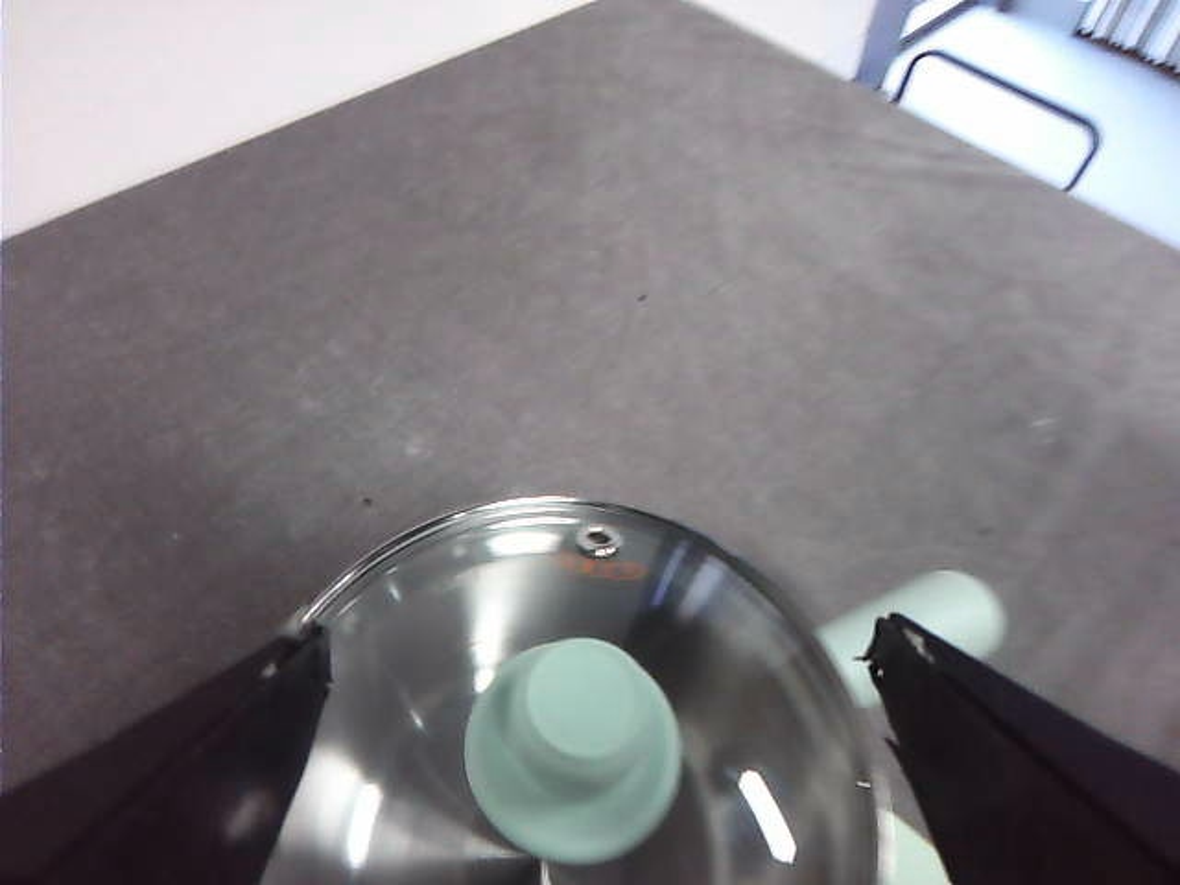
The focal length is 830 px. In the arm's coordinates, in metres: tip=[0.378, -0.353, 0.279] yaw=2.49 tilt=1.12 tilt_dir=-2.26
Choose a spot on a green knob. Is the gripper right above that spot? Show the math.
Green knob: at (570, 747)
Spot straight below the gripper: (581, 835)
Offset right in the picture ≈ -0.004 m
Offset up in the picture ≈ 0.010 m
Picture right, in the arm's axes = (cos(yaw), sin(yaw)) = (cos(2.49), sin(2.49)) = (-0.795, 0.606)
Picture up, in the arm's axes = (-sin(yaw), cos(yaw)) = (-0.606, -0.795)
Move = offset right × picture right + offset up × picture up = -0.004 × (-0.795, 0.606) + 0.010 × (-0.606, -0.795) = (-0.003, -0.010) m
Goal = tip + move = (0.378, -0.353) + (-0.003, -0.010) = (0.375, -0.363) m
Length of the move = √((-0.003)² + (-0.010)²) = 0.010 m
Lined up (within 0.02 m)? 0.010 < 0.02, so yes
